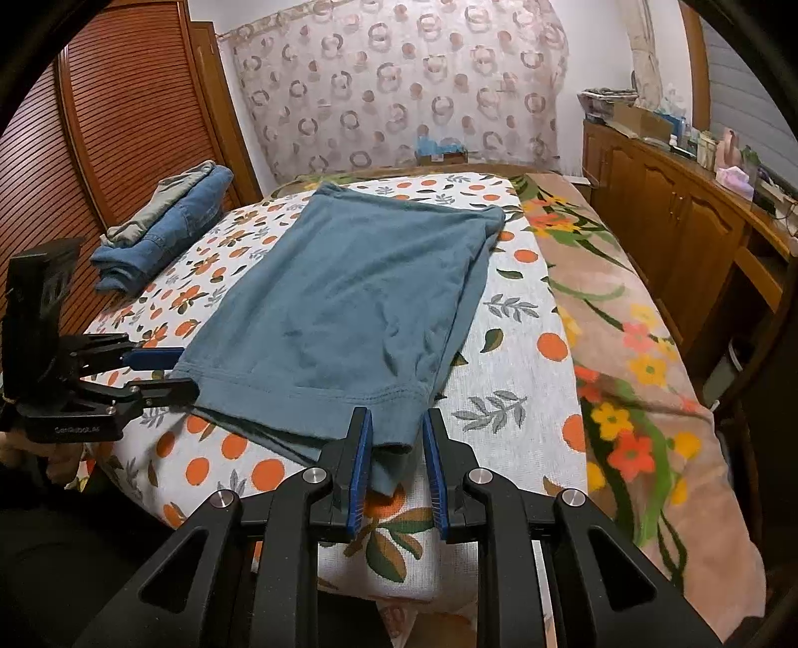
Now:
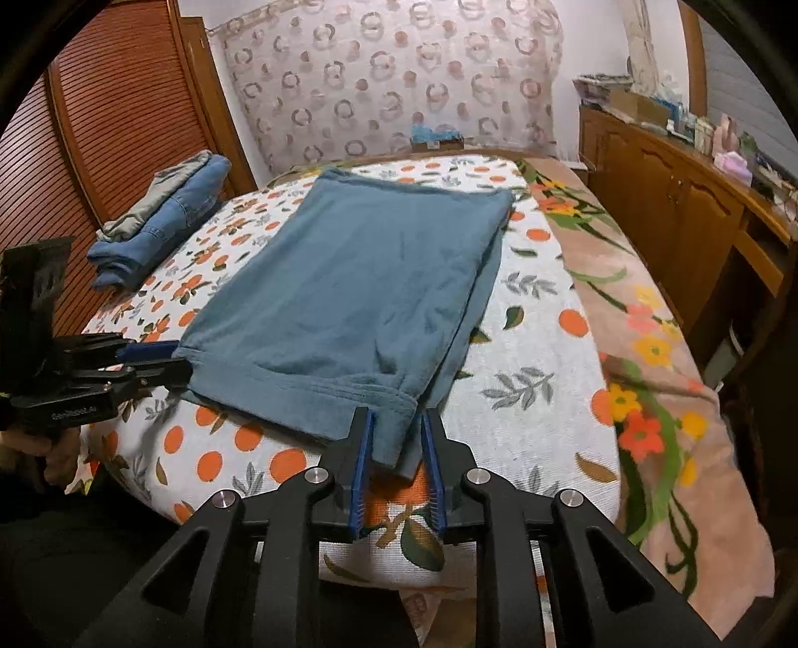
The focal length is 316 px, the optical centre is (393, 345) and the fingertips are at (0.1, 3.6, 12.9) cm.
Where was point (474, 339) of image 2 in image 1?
[454, 361]
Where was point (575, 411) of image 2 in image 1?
[545, 435]
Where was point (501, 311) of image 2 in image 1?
[480, 334]
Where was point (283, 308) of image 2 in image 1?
[278, 322]
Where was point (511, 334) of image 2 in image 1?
[488, 357]
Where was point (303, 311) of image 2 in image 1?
[297, 325]
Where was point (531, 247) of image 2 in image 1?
[518, 268]
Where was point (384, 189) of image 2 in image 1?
[379, 206]
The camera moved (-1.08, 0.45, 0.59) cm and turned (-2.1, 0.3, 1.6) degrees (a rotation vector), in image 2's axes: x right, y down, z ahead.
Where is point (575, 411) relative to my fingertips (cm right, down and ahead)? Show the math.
In image 1: (545, 435)
Lens distortion: too large to triangulate
Depth ≈ 11.1 cm
Right of the camera ≈ 7.4 cm
Down from the camera ≈ 2.7 cm
From the fingertips = (right, down, depth) − fingertips = (7.4, 2.7, 11.1) − (0.1, 3.6, 12.9) = (7.3, -0.9, -1.8) cm
Between the fingers? no
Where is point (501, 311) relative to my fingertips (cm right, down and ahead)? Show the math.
In image 1: (480, 334)
Lens distortion: too large to triangulate
Depth ≈ 15.7 cm
Right of the camera ≈ 5.6 cm
Down from the camera ≈ -1.7 cm
From the fingertips = (right, down, depth) − fingertips = (5.6, -1.7, 15.7) − (0.1, 3.6, 12.9) = (5.5, -5.3, 2.8) cm
Between the fingers? no
